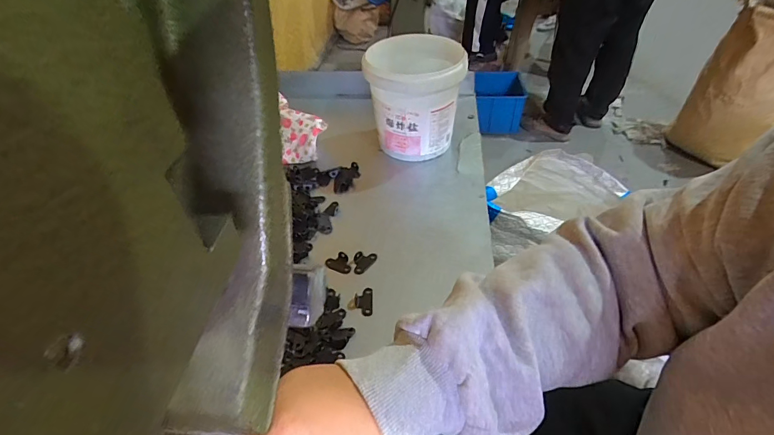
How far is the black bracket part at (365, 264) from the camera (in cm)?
40.4
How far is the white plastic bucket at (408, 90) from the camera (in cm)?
51.4
